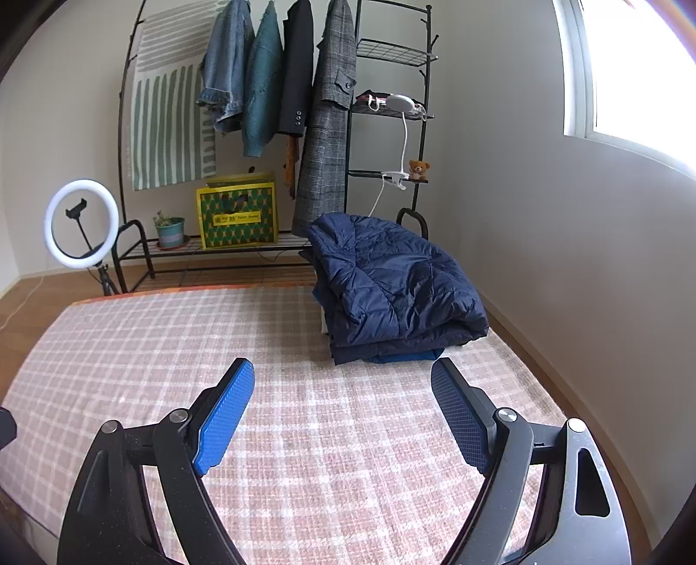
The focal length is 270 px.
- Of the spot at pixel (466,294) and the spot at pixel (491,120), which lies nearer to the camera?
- the spot at pixel (466,294)
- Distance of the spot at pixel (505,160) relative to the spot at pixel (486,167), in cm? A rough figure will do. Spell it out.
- fourteen centimetres
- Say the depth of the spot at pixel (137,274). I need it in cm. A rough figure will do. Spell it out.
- one hundred twenty-seven centimetres
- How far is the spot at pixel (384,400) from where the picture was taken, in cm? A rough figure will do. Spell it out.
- thirty-five centimetres
